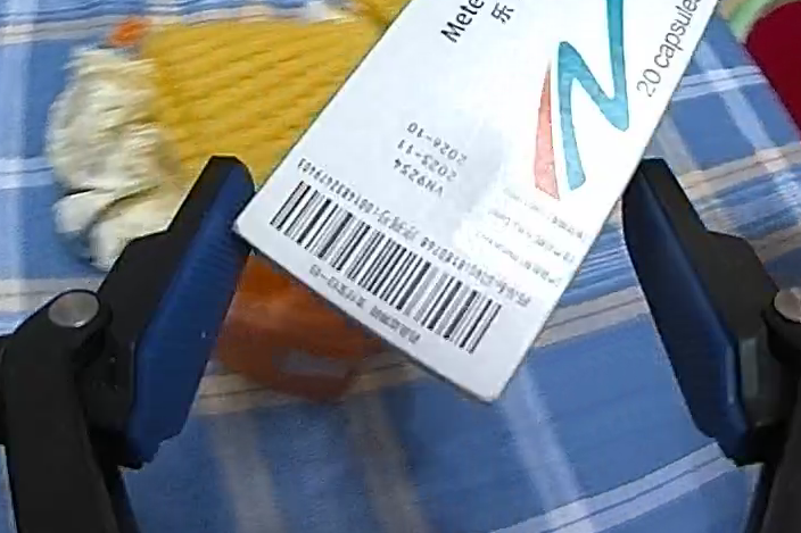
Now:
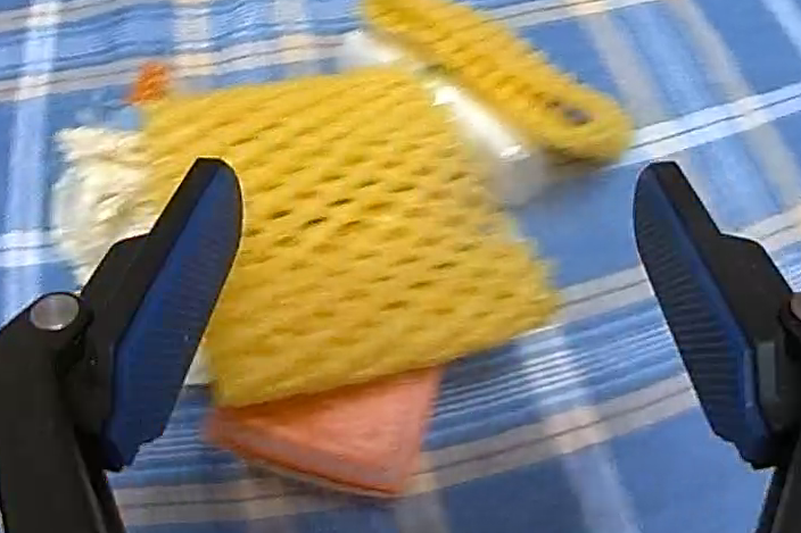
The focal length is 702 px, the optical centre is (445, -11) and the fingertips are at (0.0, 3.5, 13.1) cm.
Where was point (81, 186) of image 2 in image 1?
[89, 97]
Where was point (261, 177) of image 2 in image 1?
[238, 119]
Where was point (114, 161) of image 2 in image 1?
[122, 77]
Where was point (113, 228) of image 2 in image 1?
[112, 140]
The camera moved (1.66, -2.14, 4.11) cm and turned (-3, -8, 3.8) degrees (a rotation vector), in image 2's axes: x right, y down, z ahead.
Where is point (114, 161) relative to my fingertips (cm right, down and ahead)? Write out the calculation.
In image 1: (122, 77)
Lens distortion: large, but it has little effect on this depth
Corrected for the turn = (122, 77) rotated by (3, 8, -3.8) degrees = (241, 53)
Shift in x = 241 - 114 = 127 px
Pixels from centre = 241 - 445 = -204 px
Depth = (focal length * move right - pixels from centre * move ahead) / shift = (702 * 1.66 - (-204) * 4.11) / 127 = (1165.32 - (-838.44)) / 127 = 2003.76 / 127 = 15.8 cm
Right of the camera ~ -8.3 cm
Down from the camera ~ 4.3 cm
Offset = (right, down, depth) - fingertips = (-8.3, 4.3, 15.8) - (0.0, 3.5, 13.1) = (-8.3, 0.8, 2.7) cm
Is that point where the fingertips would close? no
